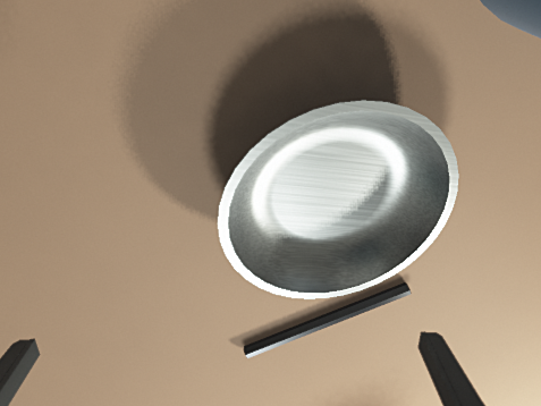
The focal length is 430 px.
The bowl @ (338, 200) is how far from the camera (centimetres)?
15.3 cm
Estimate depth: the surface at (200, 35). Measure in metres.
0.115 m
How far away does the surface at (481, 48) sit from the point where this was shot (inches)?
5.2 in
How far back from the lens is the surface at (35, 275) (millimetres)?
155 mm
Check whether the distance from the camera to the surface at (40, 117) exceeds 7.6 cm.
yes
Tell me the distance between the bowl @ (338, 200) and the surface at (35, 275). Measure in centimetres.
11.3 cm
